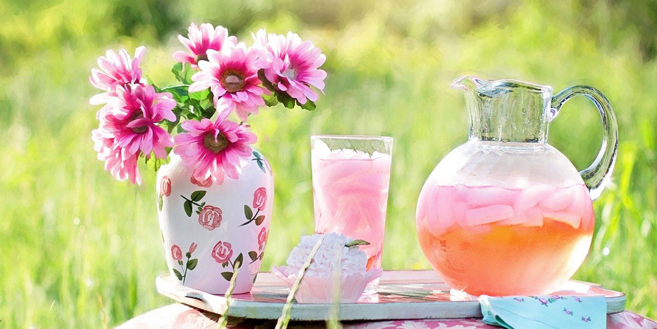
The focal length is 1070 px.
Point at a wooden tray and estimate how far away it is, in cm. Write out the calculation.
Pixel: (372, 306)
Edge pixels: (162, 293), (625, 296)
Span in pixels = √((625 - 162)² + (296 - 293)²) = 463 px
Physical span ≈ 49.1 cm
Distance from the camera = focal length · physical span / span in pixels = 1070 · 49.1 / 463 = 113.5 cm
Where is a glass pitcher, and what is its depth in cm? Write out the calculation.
Pixel: (512, 193)
Edge pixels: (479, 293), (546, 86)
Span in pixels = √((546 - 479)² + (293 - 86)²) = 218 px
Physical span ≈ 23.2 cm
Distance from the camera = focal length · physical span / span in pixels = 1070 · 23.2 / 218 = 113.9 cm
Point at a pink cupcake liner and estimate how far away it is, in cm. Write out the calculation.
Pixel: (326, 284)
Edge pixels: (278, 277), (382, 272)
Span in pixels = √((382 - 278)² + (277 - 272)²) = 104 px
Physical span ≈ 10.6 cm
Distance from the camera = focal length · physical span / span in pixels = 1070 · 10.6 / 104 = 109.1 cm
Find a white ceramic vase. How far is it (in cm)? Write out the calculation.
Pixel: (215, 224)
Edge pixels: (209, 291), (253, 152)
Span in pixels = √((253 - 209)² + (291 - 152)²) = 146 px
Physical span ≈ 15.8 cm
Distance from the camera = focal length · physical span / span in pixels = 1070 · 15.8 / 146 = 115.8 cm
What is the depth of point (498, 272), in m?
1.126
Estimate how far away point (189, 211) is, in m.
1.147
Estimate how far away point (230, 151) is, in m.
1.107
